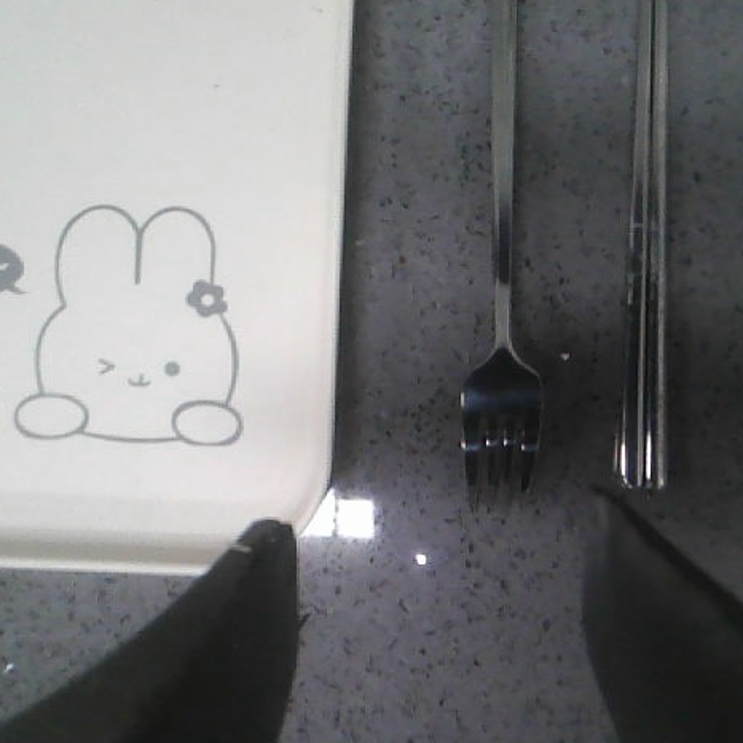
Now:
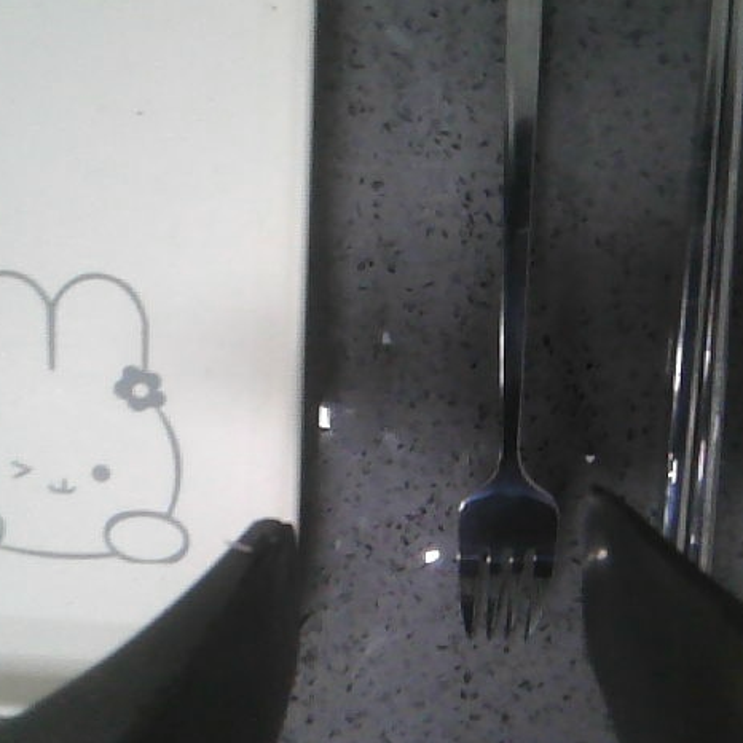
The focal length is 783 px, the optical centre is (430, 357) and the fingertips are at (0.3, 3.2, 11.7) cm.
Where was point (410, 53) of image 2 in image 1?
[420, 45]
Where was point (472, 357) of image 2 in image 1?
[470, 276]
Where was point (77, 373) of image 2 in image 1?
[156, 287]
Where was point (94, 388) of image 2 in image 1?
[170, 298]
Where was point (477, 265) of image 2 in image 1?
[472, 202]
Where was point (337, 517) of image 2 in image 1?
[362, 407]
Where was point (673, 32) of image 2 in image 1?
[613, 32]
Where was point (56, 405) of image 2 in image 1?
[138, 313]
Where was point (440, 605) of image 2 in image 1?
[448, 483]
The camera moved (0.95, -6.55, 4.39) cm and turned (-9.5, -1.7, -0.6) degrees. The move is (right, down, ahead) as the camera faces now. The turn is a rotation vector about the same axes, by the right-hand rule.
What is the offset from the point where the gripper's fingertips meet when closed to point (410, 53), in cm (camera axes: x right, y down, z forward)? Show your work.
In image 1: (420, 45)
Lens distortion: small
With the camera's turn undone = (420, 45) rotated by (9.5, 1.7, 0.6) degrees = (448, -118)
Parallax in y = -118 - 53 = -171 px
Pixels from centre = -118 - 357 = -475 px
Depth = (focal length * move down - pixels from centre * move ahead) / parallax = (783 * (-6.55) - (-475) * 4.39) / (-171) = (-5128.65 - (-2085.25)) / (-171) = -3043.4 / (-171) = 17.8 cm
Right of the camera = (x - centre x) * depth / focal length = (410 - 430) * 17.8 / 783 = -0.5 cm
Down from the camera = (y - centre y) * depth / focal length = (53 - 357) * 17.8 / 783 = -6.9 cm
Offset = (right, down, depth) - fingertips = (-0.5, -6.9, 17.8) - (0.3, 3.2, 11.7) = (-0.8, -10.1, 6.1) cm
Between the fingers? no
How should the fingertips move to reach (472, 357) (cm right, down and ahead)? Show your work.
In image 1: (470, 276)
Lens distortion: small
With the camera's turn undone = (470, 276) rotated by (9.5, 1.7, 0.6) degrees = (497, 141)
Parallax in y = 141 - 357 = -216 px
Pixels from centre = 141 - 357 = -216 px
Depth = (focal length * move down - pixels from centre * move ahead) / parallax = (783 * (-6.55) - (-216) * 4.39) / (-216) = (-5128.65 - (-948.24)) / (-216) = -4180.41 / (-216) = 19.4 cm
Right of the camera = (x - centre x) * depth / focal length = (472 - 430) * 19.4 / 783 = 1.0 cm
Down from the camera = (y - centre y) * depth / focal length = (357 - 357) * 19.4 / 783 = 0.0 cm
Offset = (right, down, depth) - fingertips = (1.0, 0.0, 19.4) - (0.3, 3.2, 11.7) = (0.7, -3.2, 7.7) cm
Between the fingers? no
